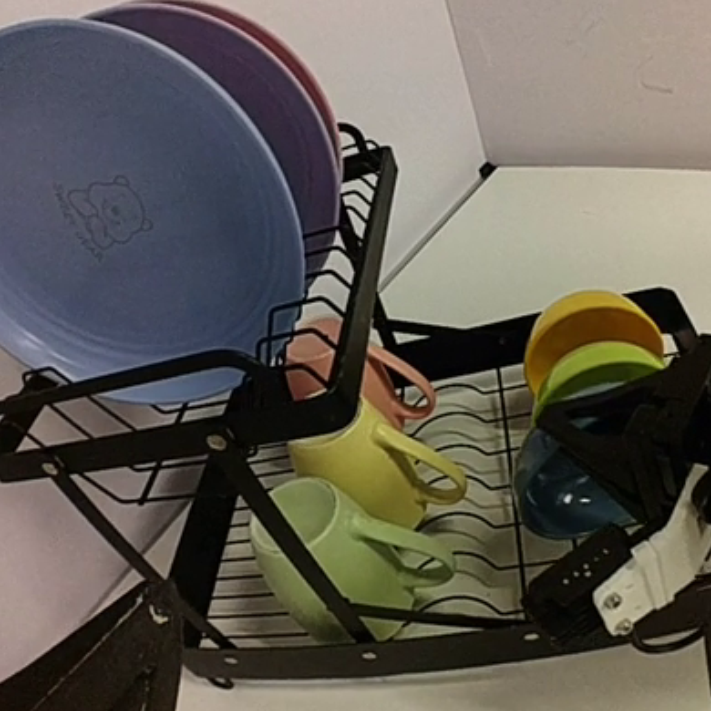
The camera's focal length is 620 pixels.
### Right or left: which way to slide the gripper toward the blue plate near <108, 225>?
Left.

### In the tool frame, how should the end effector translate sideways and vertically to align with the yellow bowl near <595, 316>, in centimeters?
Go 10.9cm right and 10.8cm down.

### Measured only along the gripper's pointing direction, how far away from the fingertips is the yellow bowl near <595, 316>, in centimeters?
Roughly 33.9cm.

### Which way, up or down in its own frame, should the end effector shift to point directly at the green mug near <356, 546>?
You'd move down.

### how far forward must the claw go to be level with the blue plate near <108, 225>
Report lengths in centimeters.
18.8cm or so.

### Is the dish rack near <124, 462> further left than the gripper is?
yes

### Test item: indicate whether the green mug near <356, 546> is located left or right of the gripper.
That's left.

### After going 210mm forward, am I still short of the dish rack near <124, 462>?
no

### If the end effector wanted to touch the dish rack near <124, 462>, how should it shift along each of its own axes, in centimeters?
Shift 13.6cm left, 7.3cm down and 12.3cm forward.

